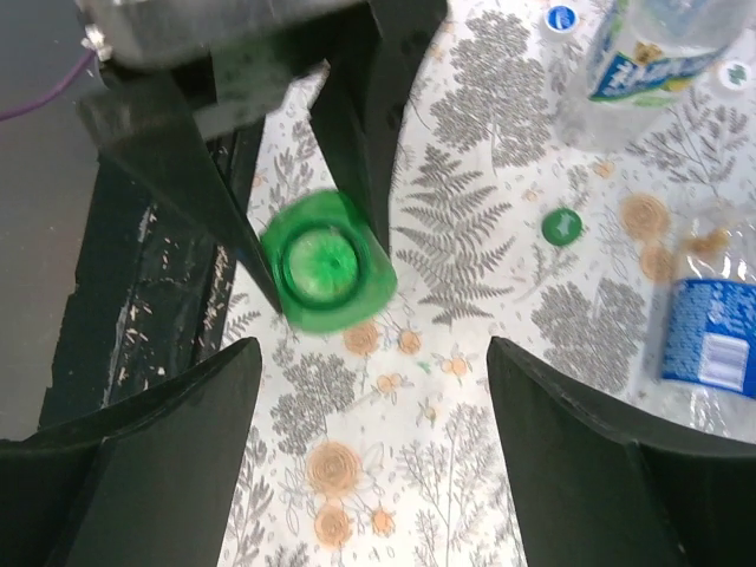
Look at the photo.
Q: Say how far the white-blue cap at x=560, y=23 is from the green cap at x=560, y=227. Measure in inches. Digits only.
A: 7.4
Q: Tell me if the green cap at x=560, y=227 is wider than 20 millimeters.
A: yes
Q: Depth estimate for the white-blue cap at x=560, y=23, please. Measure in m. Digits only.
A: 0.403
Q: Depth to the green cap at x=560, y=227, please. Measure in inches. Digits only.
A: 14.7
